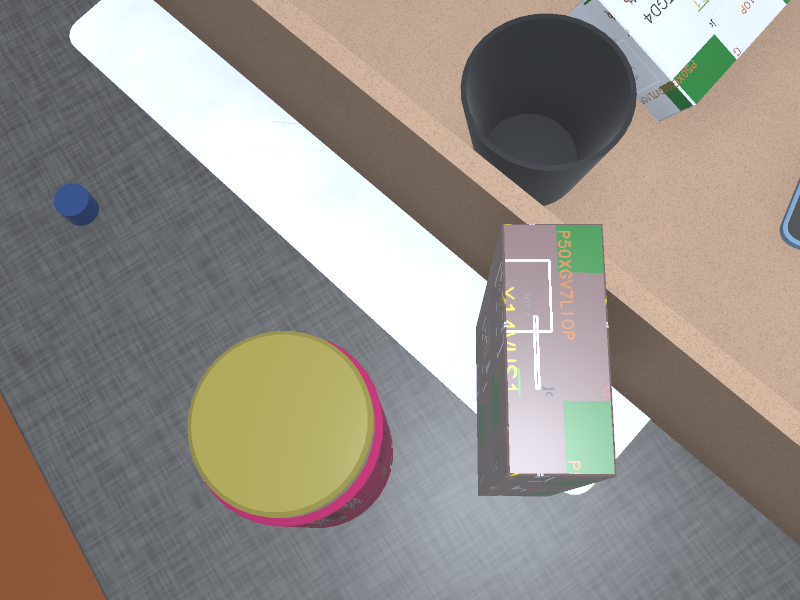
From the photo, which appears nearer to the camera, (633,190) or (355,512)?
(355,512)

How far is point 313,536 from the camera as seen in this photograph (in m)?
0.463

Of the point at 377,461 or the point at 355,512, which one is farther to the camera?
the point at 355,512

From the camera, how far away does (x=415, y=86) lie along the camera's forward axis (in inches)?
20.91

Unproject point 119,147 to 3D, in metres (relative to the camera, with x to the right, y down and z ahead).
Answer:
(-0.176, -0.095, 0.529)

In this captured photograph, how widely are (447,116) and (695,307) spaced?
188 millimetres

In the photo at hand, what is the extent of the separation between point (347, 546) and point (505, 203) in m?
0.209

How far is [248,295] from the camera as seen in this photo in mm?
501

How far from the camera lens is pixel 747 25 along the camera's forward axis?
49.1 cm

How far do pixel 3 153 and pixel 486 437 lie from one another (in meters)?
0.354

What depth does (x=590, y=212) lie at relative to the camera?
50.6 cm

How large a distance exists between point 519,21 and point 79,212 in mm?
275

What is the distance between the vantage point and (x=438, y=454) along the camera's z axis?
0.473 meters

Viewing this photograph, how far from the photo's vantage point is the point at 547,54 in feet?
1.544

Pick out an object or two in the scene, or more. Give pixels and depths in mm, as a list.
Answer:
- box (544, 363): 308 mm
- cap (76, 204): 501 mm

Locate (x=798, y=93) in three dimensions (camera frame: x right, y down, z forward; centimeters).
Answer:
(24.6, -12.8, 52.2)

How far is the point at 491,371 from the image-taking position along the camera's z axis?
0.372 metres

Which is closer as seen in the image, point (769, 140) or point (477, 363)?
point (477, 363)
